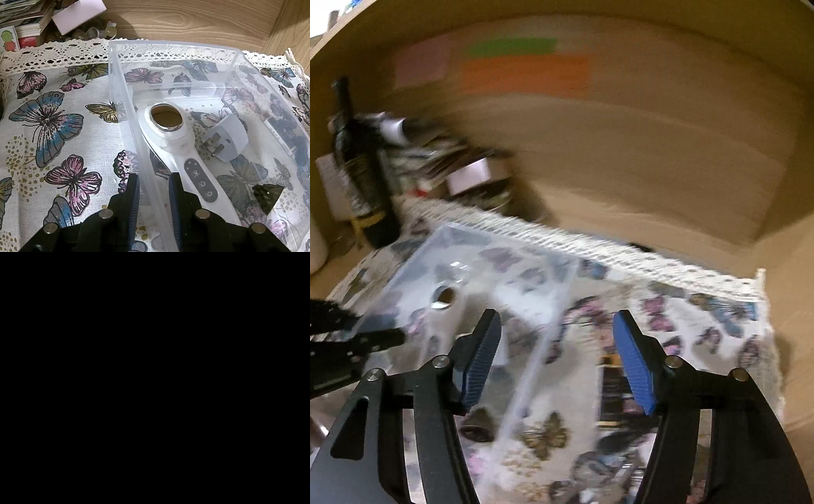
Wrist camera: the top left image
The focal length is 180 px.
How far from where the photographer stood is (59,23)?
0.645 ft

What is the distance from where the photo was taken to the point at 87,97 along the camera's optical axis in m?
0.207

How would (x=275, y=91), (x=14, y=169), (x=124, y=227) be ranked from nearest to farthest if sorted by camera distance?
(x=124, y=227) → (x=14, y=169) → (x=275, y=91)

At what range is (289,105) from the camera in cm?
28.9

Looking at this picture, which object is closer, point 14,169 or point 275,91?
point 14,169

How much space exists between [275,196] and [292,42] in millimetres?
401

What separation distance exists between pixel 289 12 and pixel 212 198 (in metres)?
0.485

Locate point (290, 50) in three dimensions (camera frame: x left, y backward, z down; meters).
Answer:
(-0.318, -0.322, -0.182)

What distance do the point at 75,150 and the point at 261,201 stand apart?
0.632 ft

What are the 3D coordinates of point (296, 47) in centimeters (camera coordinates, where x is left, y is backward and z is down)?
(-34.5, -32.3, -19.8)

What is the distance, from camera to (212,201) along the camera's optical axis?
13.5 cm

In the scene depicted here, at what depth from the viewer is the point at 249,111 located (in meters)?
0.212

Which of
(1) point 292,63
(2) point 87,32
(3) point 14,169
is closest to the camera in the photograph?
(3) point 14,169

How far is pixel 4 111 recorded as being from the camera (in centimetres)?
18.1

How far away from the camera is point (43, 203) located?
125 millimetres

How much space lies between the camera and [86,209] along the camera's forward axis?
13.1 cm

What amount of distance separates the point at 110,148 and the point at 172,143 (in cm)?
6.2

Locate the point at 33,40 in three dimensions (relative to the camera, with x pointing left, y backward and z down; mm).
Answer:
(151, -175, -109)

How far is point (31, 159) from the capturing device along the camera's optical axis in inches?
5.85

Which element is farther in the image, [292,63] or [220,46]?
[292,63]

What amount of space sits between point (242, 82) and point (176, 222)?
0.195m

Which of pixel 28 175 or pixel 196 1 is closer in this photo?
pixel 28 175

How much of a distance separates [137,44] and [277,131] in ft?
0.573
